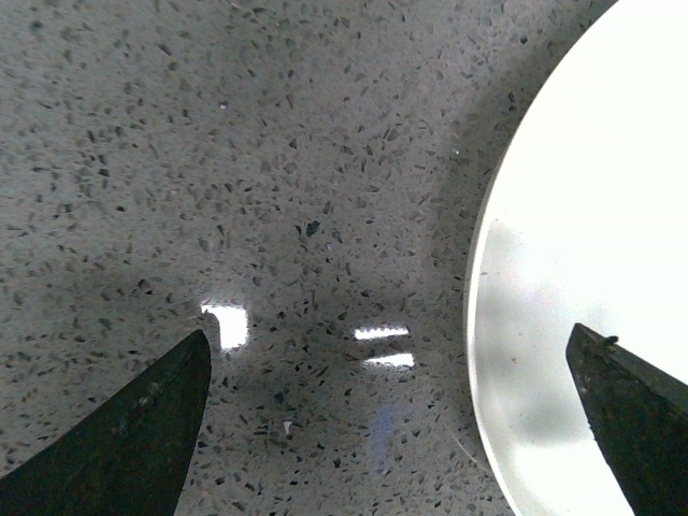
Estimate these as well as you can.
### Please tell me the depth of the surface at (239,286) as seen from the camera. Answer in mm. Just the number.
110

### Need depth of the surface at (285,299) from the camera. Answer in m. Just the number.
0.112

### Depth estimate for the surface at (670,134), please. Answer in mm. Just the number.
125

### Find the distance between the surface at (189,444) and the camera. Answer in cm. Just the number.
9.0

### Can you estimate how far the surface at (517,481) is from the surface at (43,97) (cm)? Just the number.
15.5

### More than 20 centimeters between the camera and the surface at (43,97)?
no

